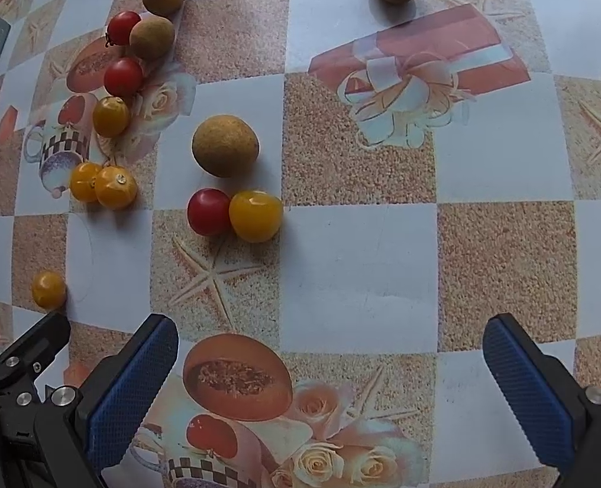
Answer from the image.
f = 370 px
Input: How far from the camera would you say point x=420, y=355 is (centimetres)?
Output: 14.0 centimetres
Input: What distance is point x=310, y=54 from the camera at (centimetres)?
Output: 15.6 centimetres
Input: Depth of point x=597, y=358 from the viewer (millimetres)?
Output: 119 millimetres
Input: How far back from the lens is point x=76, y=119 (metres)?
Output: 0.186 metres
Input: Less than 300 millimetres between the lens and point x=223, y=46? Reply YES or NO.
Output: YES
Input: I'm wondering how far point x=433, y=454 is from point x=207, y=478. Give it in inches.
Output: 4.2 inches
